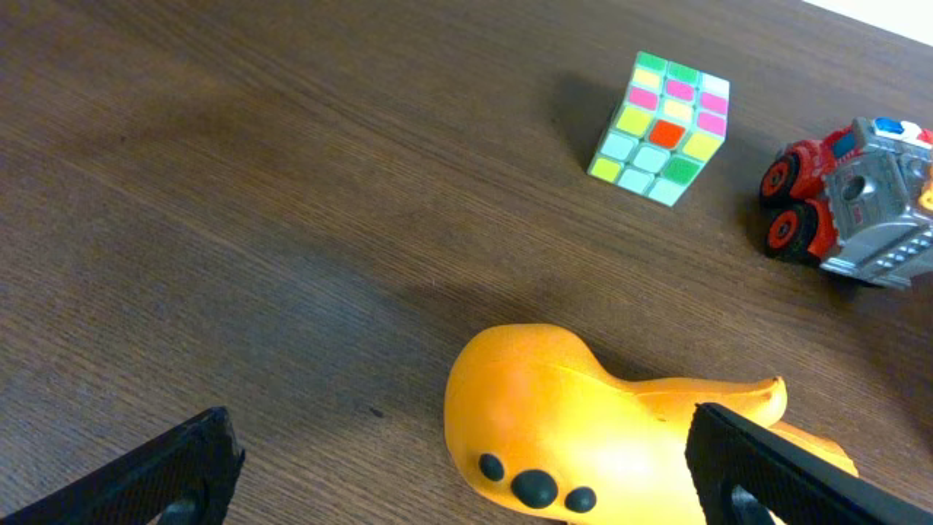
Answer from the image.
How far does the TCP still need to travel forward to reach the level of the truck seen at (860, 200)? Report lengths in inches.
For the fingertips to be even with the truck seen at (860, 200), the arm must advance 5.9 inches.
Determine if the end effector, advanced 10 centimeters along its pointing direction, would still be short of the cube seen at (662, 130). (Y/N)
Y
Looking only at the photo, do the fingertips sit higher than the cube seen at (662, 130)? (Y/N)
N.
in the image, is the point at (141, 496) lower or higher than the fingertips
The point at (141, 496) is lower in the image.
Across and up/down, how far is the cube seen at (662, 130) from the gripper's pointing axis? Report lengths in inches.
To line the gripper up with the cube seen at (662, 130) in its own frame, it should move 4.1 inches right and 1.0 inches up.
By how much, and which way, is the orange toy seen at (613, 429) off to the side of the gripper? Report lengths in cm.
Compared with the fingertips, the orange toy seen at (613, 429) sits off to the side by 4.5 centimeters right.
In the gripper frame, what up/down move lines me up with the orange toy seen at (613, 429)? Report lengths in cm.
The up/down move of the end effector in its own frame that lines it up with the orange toy seen at (613, 429) is 3.9 centimeters down.
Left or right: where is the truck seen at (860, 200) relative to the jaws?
To grasp the truck seen at (860, 200), the jaws have to slide right.
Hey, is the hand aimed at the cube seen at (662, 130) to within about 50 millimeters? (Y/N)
N
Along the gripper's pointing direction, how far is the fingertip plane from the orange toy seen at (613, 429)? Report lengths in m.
Along the gripper's pointing direction, the orange toy seen at (613, 429) lies ahead of the fingertips by 0.039 meters.
